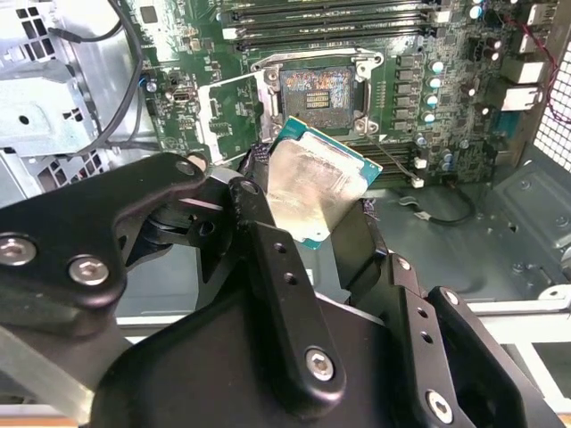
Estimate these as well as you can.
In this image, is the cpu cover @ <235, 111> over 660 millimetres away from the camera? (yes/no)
No.
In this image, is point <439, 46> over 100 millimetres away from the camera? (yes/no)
Yes.
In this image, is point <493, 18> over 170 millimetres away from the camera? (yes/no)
Yes.
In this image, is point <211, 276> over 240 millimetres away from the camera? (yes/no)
No.
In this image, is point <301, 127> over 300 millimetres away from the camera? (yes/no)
No.
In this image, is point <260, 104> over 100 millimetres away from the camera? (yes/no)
Yes.
